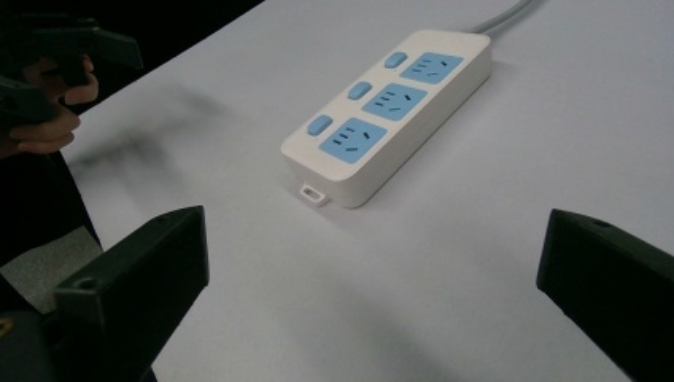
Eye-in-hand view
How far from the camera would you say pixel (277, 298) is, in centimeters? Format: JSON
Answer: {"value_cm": 19.8}
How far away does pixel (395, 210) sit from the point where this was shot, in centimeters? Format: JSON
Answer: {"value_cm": 21.2}
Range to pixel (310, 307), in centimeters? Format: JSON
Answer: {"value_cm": 18.8}
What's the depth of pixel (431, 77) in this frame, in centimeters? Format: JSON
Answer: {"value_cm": 23.9}
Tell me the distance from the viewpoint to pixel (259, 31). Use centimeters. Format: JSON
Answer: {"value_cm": 49.6}
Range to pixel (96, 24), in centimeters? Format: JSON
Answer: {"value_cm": 31.2}
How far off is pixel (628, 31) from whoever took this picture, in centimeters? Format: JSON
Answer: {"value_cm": 24.9}
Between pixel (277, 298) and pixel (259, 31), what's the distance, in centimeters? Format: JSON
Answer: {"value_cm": 42.4}
